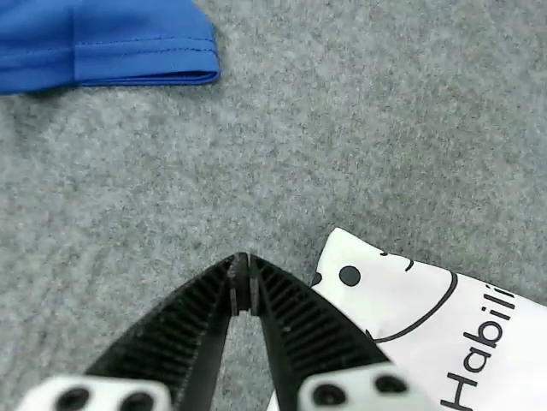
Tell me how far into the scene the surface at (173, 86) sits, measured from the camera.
The range from the camera to the surface at (173, 86) is 0.201 m.

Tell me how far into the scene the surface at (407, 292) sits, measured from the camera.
The range from the camera to the surface at (407, 292) is 0.199 m.

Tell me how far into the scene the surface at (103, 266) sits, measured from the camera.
The range from the camera to the surface at (103, 266) is 0.189 m.

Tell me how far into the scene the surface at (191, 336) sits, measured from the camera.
The range from the camera to the surface at (191, 336) is 0.091 m.

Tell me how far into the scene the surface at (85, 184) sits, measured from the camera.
The range from the camera to the surface at (85, 184) is 0.191 m.

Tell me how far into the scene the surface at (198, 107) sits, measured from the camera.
The range from the camera to the surface at (198, 107) is 0.203 m.

